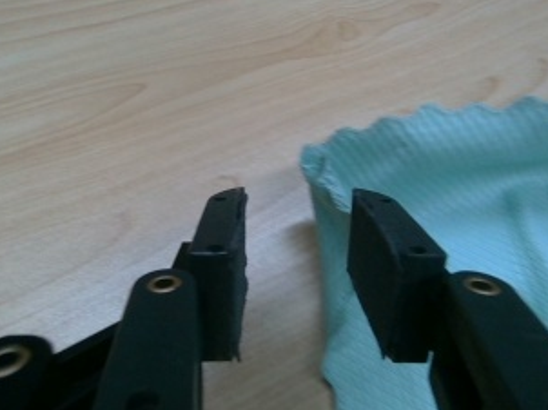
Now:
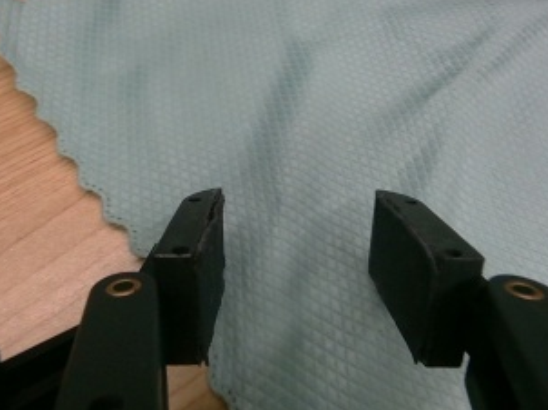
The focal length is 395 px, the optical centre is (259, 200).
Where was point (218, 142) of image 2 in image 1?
hidden
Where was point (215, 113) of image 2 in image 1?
hidden
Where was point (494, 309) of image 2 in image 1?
on the gripper
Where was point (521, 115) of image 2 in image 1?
out of view
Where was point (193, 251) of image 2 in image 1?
on the gripper
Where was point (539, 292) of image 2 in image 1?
on the gripper
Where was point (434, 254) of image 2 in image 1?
on the gripper
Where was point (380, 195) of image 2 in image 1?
on the gripper
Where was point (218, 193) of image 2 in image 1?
on the gripper
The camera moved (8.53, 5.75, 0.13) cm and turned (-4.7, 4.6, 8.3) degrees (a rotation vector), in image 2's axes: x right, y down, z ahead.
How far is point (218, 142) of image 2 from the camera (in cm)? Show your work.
Same point in image 1: hidden, so can't triangulate
Estimated depth ≈ 12.7 cm
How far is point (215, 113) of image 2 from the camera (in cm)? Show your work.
Same point in image 1: hidden, so can't triangulate
Estimated depth ≈ 13.2 cm
